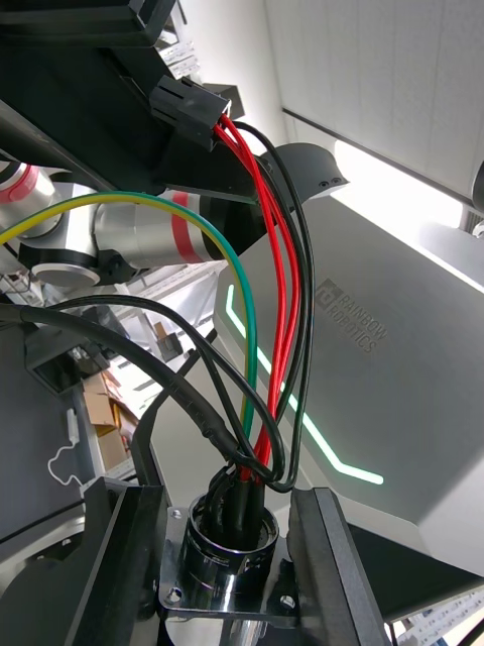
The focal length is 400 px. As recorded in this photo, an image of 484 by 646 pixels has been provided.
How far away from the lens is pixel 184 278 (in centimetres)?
326.4

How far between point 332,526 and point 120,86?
6.74 inches

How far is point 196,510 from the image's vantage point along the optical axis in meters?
0.101

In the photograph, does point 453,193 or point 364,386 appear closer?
point 364,386

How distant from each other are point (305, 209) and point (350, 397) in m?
0.161

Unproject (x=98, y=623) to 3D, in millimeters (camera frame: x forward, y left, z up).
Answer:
(63, 23, -49)

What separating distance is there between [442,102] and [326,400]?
2.364 m

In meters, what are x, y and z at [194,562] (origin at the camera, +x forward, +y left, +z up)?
(0.090, 0.010, -0.055)

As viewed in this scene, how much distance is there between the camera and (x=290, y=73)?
115.84 inches

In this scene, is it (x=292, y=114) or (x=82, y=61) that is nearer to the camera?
(x=82, y=61)

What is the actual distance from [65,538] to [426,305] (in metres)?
0.356

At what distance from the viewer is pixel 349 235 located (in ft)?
0.876

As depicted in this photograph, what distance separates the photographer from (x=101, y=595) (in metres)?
0.068

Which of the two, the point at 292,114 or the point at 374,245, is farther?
the point at 292,114

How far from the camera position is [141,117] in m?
0.177

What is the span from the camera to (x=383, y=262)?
0.786ft

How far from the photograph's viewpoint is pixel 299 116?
125.50 inches
